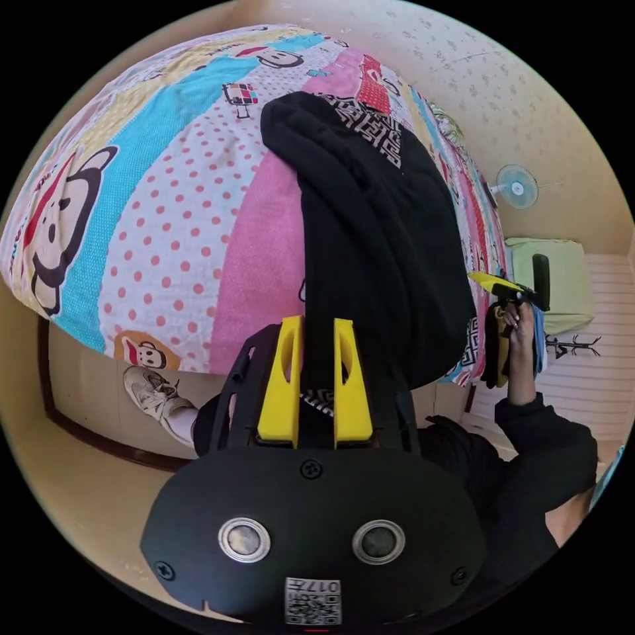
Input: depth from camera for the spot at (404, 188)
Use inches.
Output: 9.5 inches
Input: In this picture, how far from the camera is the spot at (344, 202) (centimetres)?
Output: 17.3 centimetres
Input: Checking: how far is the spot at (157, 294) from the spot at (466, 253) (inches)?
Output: 27.4 inches
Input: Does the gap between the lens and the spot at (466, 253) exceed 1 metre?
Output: nope
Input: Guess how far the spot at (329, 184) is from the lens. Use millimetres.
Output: 167 millimetres
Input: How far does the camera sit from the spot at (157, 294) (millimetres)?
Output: 115 millimetres
